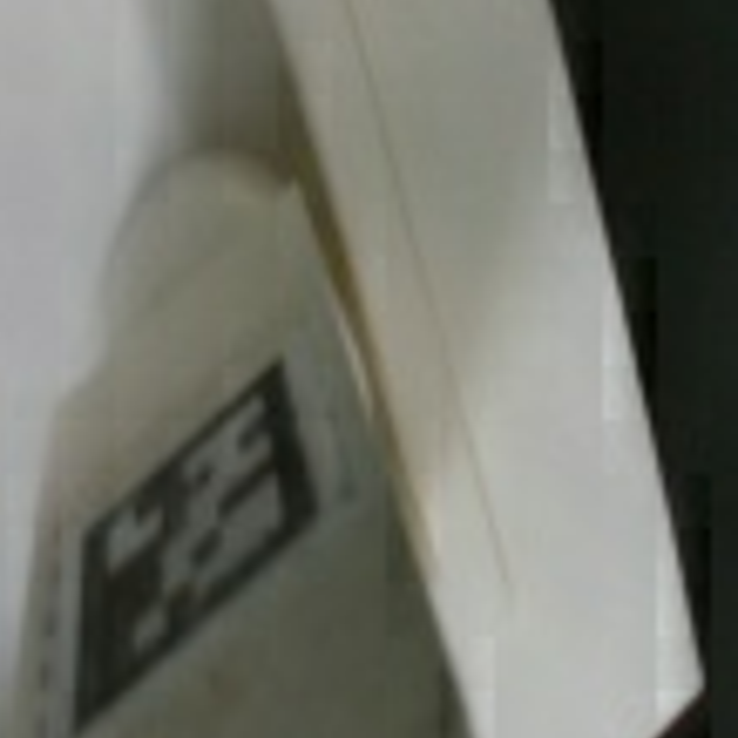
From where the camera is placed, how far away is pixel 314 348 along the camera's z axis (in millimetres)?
95

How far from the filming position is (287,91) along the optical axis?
138mm

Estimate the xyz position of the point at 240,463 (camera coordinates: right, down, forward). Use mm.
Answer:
(-11, 4, 87)

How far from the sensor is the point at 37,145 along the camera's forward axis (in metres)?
0.13

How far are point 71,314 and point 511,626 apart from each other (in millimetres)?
60

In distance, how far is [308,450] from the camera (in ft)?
0.28

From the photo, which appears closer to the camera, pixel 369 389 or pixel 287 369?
pixel 287 369

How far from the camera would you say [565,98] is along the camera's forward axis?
12.0 centimetres

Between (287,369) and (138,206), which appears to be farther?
(138,206)

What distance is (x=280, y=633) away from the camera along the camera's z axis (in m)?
0.07

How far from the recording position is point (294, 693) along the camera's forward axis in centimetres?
6.7

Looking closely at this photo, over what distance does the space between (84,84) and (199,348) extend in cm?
3.8

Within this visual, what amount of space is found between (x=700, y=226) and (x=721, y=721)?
0.05 metres

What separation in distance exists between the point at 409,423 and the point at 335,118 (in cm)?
2.2

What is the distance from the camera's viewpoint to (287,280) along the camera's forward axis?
107 mm

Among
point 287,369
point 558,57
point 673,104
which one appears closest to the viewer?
point 287,369

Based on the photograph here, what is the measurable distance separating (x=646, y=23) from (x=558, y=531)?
4.6 cm

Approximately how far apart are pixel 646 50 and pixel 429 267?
4.9 centimetres

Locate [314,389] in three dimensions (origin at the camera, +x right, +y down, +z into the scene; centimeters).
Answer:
(-0.5, 0.1, 9.0)

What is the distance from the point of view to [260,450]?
87 mm

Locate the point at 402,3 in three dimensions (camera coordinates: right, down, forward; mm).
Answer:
(4, -22, 114)

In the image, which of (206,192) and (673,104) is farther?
(673,104)

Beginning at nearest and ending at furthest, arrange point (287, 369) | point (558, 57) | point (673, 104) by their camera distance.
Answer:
1. point (287, 369)
2. point (558, 57)
3. point (673, 104)
